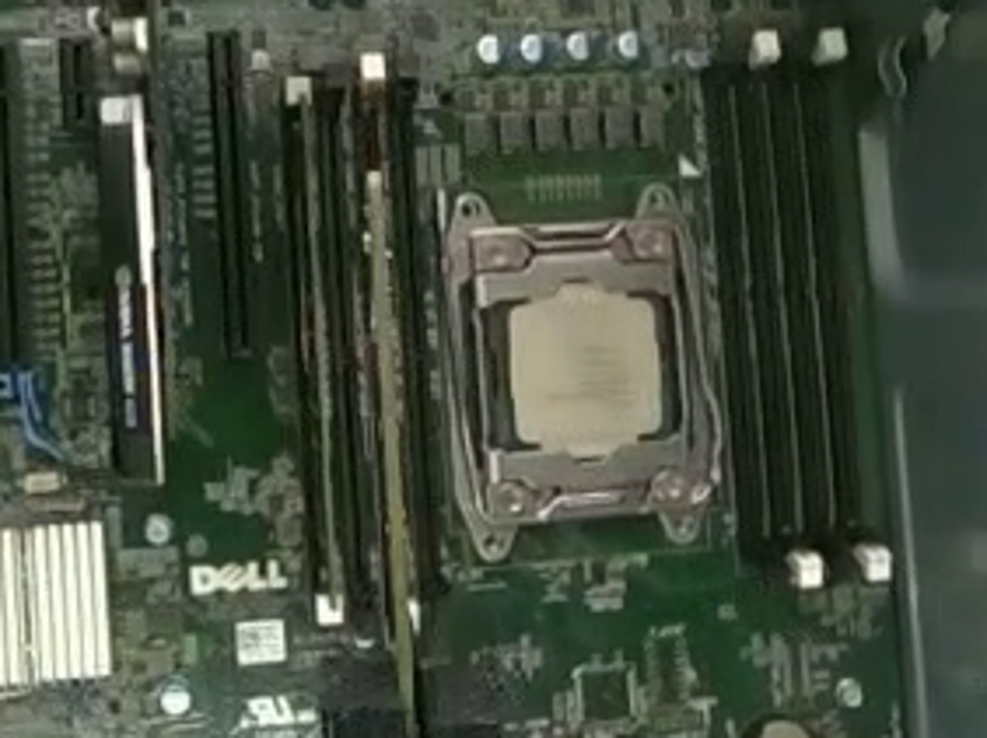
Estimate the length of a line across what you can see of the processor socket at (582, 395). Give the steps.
Actual size ≈ 8.3 cm
Endpoints: (576, 224), (587, 518)
Size in the image = sqrt((587 - 576)^2 + (518 - 224)^2) = 294 px
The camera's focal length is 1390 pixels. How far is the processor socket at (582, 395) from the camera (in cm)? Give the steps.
Depth = focal length * actual size / size in the image = 1390 * 8.3 / 294 = 39.2 cm
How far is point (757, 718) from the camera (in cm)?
39.7
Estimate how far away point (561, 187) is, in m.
0.401
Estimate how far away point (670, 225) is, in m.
0.401
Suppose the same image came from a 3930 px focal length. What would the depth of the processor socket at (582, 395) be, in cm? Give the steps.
Depth = focal length * actual size / size in the image = 3930 * 8.3 / 294 = 110.9 cm
